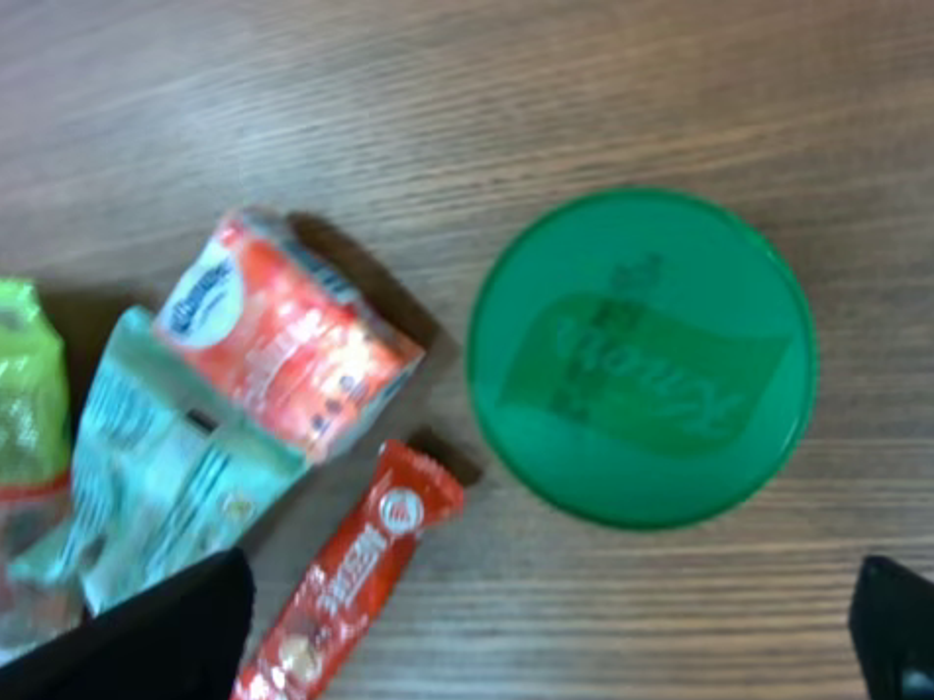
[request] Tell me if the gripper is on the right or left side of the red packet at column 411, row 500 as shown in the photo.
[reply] right
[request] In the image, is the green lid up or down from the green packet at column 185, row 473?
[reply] up
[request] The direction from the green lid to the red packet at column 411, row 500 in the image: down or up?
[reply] down
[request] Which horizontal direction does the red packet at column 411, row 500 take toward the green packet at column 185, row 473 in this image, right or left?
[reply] left
